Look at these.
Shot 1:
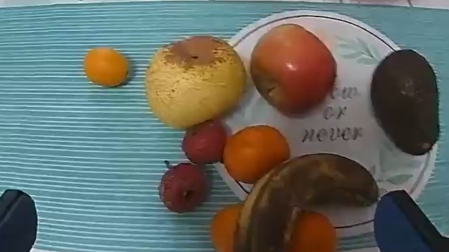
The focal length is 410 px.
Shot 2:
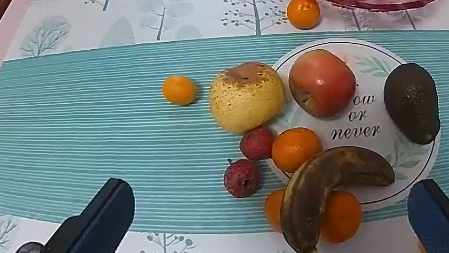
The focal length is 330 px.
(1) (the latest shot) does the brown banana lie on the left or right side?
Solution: right
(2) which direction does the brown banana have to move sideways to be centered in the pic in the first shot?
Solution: left
